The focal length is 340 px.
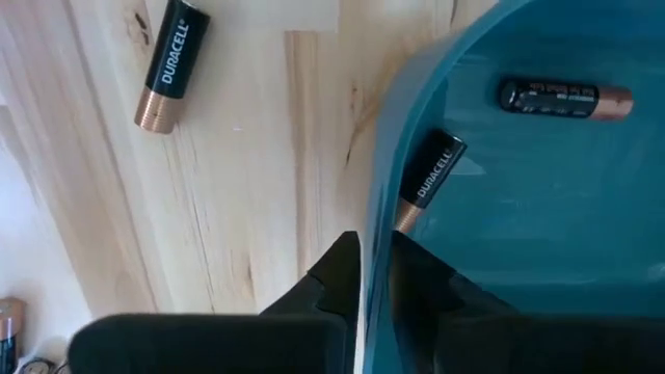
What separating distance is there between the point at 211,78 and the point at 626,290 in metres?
0.241

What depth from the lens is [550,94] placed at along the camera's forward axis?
0.133m

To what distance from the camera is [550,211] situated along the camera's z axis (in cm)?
16.7

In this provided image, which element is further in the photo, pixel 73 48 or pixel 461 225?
pixel 461 225

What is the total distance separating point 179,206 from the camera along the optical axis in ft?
0.505

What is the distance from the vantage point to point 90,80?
12.9 centimetres

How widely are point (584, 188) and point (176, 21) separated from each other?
191mm

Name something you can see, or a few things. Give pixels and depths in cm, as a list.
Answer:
- dark teal bin [540,208]: 16.5 cm

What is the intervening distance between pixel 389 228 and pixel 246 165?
83 mm

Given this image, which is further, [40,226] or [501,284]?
[501,284]

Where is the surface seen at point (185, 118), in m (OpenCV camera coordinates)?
(-0.063, -0.030, 0.138)

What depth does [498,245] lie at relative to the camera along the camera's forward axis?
0.172 meters

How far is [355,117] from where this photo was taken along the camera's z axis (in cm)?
14.2

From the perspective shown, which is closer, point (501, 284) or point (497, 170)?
point (497, 170)

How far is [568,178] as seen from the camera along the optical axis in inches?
6.29

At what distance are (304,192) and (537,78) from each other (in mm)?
110

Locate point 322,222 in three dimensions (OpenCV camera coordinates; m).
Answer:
(-0.007, 0.015, 0.163)

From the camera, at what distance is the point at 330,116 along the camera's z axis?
14.2 cm
